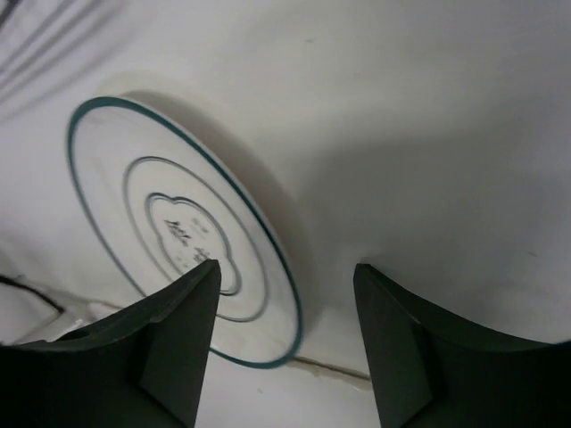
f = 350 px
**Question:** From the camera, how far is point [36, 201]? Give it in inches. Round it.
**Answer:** Point [36, 201] sits about 14 in away.

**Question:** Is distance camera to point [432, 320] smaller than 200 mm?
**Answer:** yes

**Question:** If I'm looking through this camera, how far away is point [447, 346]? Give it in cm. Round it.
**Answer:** Point [447, 346] sits about 6 cm away.

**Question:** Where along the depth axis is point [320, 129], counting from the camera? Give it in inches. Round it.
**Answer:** Around 5 in.

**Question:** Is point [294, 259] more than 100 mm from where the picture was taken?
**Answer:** yes

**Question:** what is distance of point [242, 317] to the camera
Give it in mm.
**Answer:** It's about 230 mm away.

